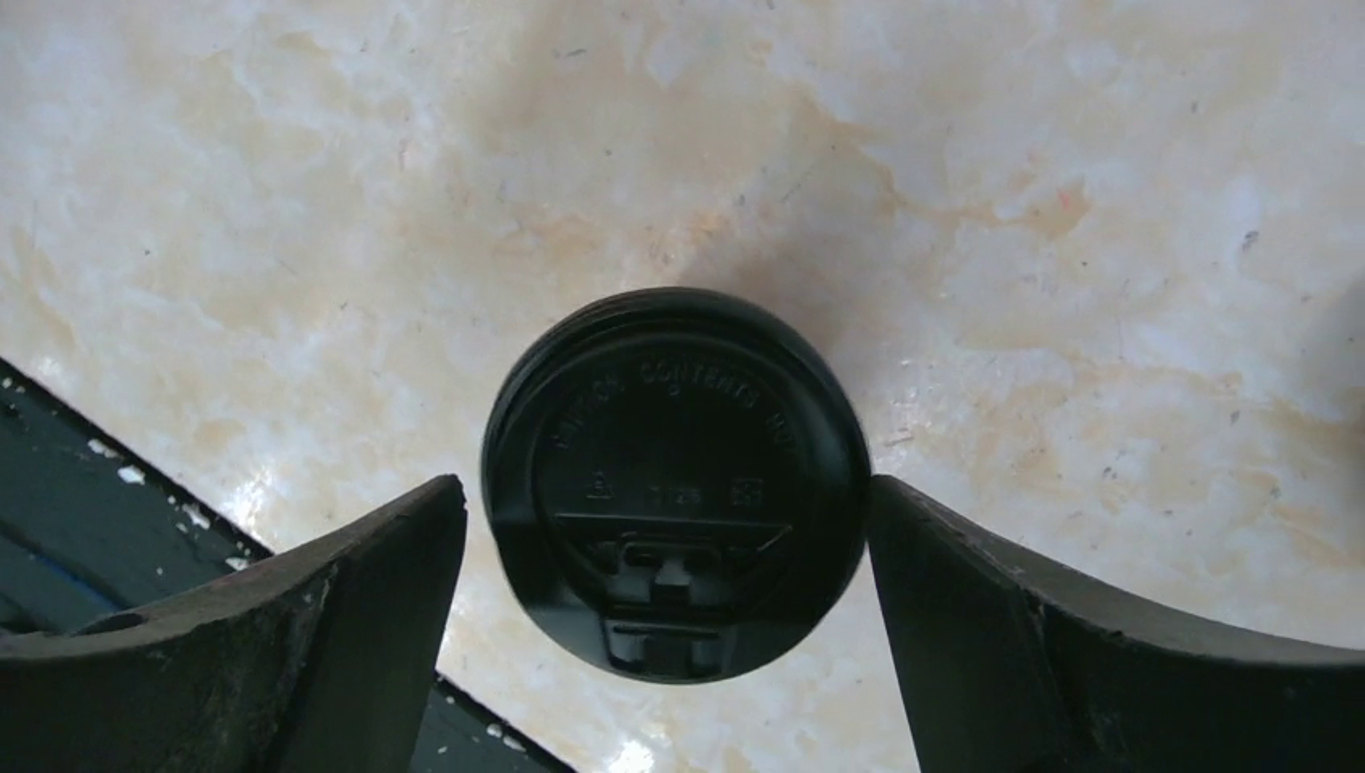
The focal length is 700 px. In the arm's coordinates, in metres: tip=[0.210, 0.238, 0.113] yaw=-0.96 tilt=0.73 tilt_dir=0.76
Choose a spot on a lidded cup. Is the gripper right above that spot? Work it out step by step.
Lidded cup: at (676, 467)
Going straight down, the gripper lands at: (664, 487)
Gap right in the picture ≈ 0.003 m
Gap up in the picture ≈ 0.005 m
Picture right, in the arm's axes = (cos(yaw), sin(yaw)) = (cos(-0.96), sin(-0.96)) = (0.574, -0.819)
Picture up, in the arm's axes = (-sin(yaw), cos(yaw)) = (0.819, 0.574)
Move = gap right × picture right + gap up × picture up = 0.003 × (0.574, -0.819) + 0.005 × (0.819, 0.574) = (0.006, 0.000) m
Target = tip + move = (0.210, 0.238) + (0.006, 0.000) = (0.216, 0.238) m
Length of the move = √(0.006² + 0.000²) = 0.006 m
Lined up (within 0.02 m)? 0.006 < 0.02, so yes
